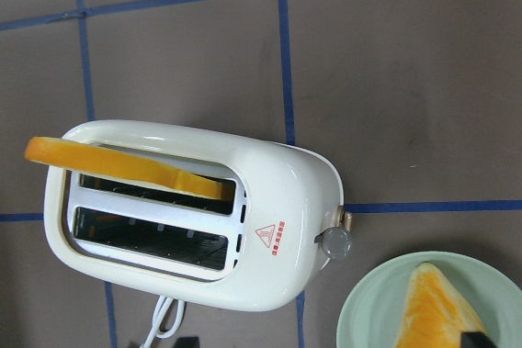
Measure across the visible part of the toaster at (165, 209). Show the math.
Physical size ≈ 24.5 cm
Edge pixels: (46, 188), (350, 243)
Apparent size = √((350 - 46)² + (243 - 188)²) = 309 px
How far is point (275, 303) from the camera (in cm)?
30.6
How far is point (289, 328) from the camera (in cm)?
48.3
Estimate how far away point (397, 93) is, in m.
0.431
